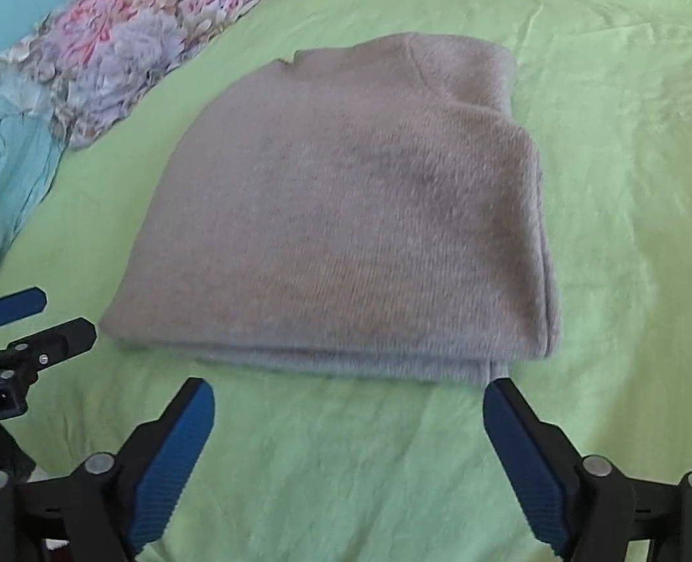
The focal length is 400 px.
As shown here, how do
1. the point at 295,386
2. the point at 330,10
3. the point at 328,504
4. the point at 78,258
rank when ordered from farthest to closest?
1. the point at 330,10
2. the point at 78,258
3. the point at 295,386
4. the point at 328,504

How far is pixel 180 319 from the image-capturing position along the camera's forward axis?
0.186 m

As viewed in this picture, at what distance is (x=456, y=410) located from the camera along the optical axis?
0.520ft

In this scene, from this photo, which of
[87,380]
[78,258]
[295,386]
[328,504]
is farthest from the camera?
[78,258]

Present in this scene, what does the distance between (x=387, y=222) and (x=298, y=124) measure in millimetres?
83

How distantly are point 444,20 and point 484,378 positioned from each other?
387 mm

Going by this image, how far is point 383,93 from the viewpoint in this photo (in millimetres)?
238

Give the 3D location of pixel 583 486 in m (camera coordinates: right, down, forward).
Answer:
(0.049, 0.043, 0.064)

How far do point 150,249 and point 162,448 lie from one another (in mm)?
166

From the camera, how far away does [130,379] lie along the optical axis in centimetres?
21.4

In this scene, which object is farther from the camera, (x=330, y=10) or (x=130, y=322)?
(x=330, y=10)

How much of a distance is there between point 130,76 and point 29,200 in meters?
0.249

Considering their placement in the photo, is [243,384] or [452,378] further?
[243,384]

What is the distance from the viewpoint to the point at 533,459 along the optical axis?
0.076 metres

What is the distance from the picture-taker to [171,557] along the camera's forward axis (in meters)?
0.152

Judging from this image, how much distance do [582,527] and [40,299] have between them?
1.038 feet

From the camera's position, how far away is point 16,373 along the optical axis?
12.9cm

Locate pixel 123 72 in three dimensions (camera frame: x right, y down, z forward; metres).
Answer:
(-0.345, -0.322, 0.488)

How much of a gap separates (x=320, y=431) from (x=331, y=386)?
0.022m

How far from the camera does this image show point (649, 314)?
15.6 centimetres

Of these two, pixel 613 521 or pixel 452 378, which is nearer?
pixel 613 521

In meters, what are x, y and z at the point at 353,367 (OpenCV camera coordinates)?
(0.003, 0.038, 0.172)

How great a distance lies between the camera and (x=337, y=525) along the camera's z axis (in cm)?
14.4
